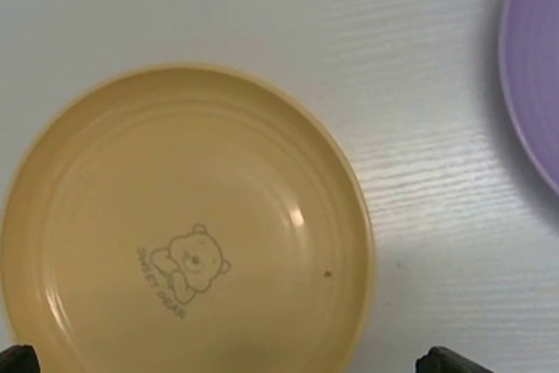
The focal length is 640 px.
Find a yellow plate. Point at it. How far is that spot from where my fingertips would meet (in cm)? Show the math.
Where the fingertips would meet: pixel (224, 360), depth ~ 14.9 cm
Yellow plate: pixel (186, 259), depth ~ 33.8 cm
Forward = object depth - fingertip depth = 33.8 - 14.9 = 18.9 cm
Right of the fingertips ~ -2.4 cm
Down from the fingertips ~ -2.6 cm
Total distance = sqrt(forward**2 + right**2 + down**2) = sqrt(18.9**2 + (-2.4)**2 + (-2.6)**2) = 19.2 cm
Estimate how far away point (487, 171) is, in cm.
30.6
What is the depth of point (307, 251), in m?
0.323
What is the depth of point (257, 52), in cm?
32.8
